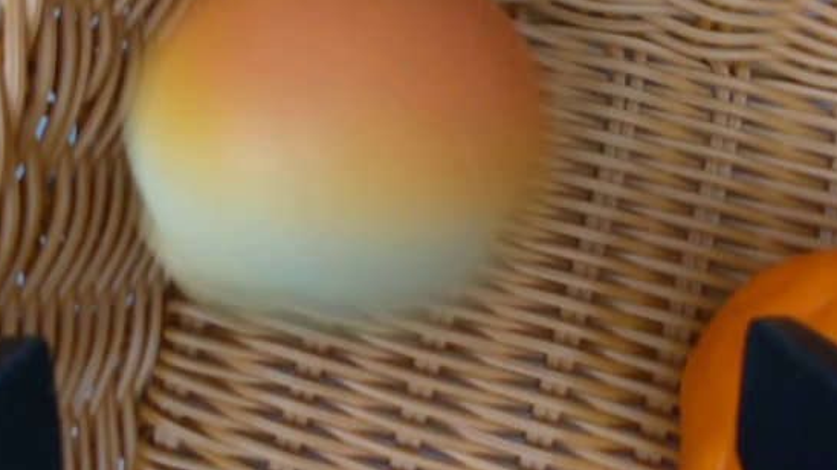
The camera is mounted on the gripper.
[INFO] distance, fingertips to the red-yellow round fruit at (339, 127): 4.4 cm.
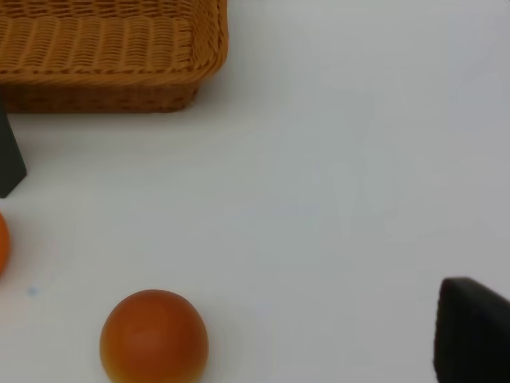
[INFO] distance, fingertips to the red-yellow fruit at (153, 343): 24.1 cm.
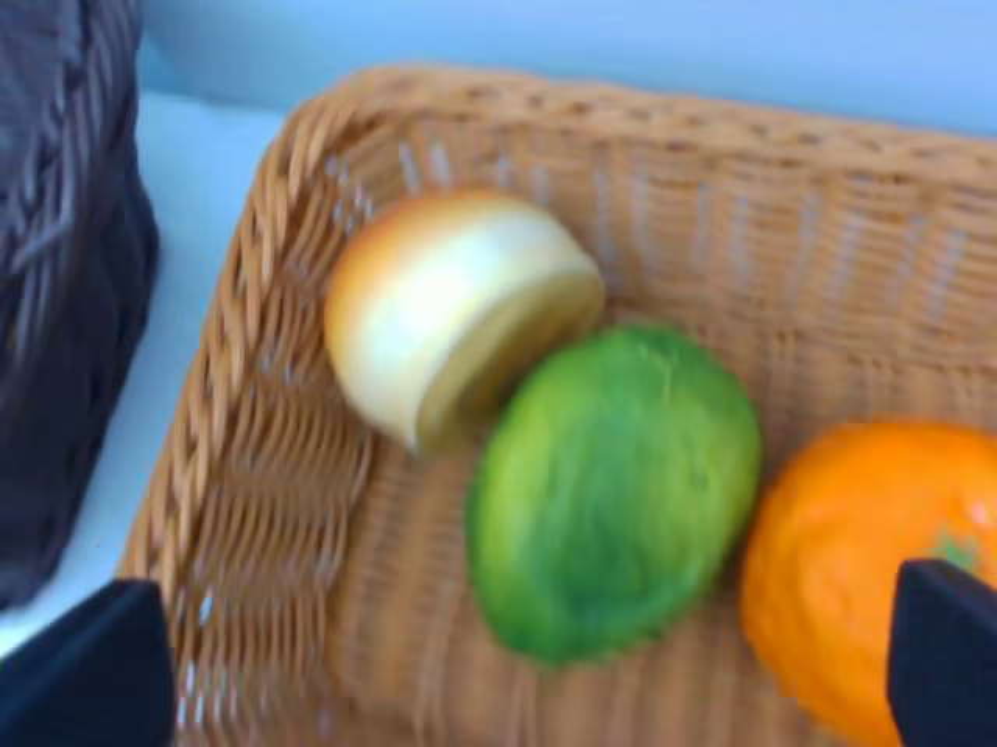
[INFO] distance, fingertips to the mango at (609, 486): 9.1 cm.
